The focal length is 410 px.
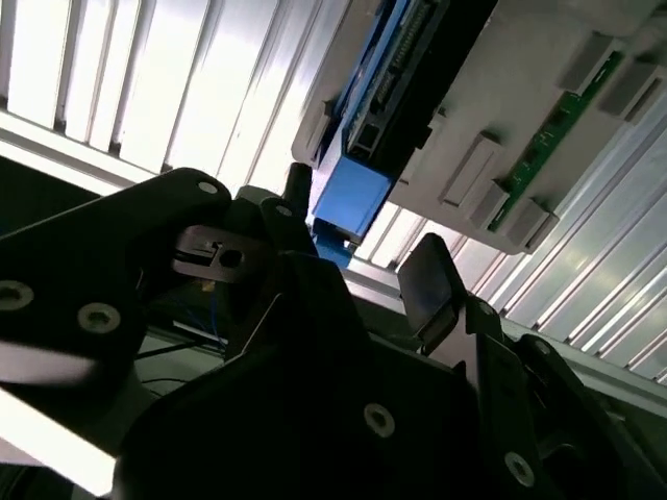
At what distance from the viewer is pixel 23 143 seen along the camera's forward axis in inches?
11.85

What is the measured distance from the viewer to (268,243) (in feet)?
0.34

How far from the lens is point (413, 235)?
1.116 feet

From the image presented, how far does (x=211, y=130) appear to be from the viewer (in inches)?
11.74

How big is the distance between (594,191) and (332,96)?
0.22 metres

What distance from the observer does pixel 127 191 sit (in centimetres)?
9.1

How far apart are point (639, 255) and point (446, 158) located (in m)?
0.20

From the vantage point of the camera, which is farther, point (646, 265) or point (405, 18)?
point (646, 265)

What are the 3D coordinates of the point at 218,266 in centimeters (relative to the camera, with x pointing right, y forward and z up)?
(-2.8, 9.9, -0.4)

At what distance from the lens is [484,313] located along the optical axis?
0.12 meters

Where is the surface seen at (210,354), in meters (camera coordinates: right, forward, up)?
(-0.384, 1.288, -0.335)

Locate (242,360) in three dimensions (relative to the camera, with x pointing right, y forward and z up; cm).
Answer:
(-1.6, 7.3, -2.0)

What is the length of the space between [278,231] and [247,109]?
214 millimetres

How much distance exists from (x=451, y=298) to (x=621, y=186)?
283mm

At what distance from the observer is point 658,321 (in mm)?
383

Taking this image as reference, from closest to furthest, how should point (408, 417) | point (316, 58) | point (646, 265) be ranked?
point (408, 417)
point (316, 58)
point (646, 265)

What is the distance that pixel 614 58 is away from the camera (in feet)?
0.81

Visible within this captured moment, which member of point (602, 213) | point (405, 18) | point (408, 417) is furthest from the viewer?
point (602, 213)

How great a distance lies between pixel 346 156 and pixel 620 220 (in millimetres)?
294

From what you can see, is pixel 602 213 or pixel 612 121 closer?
pixel 612 121

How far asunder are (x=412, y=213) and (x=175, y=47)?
206 millimetres

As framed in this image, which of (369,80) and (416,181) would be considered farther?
(416,181)

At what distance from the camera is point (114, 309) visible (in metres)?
0.07
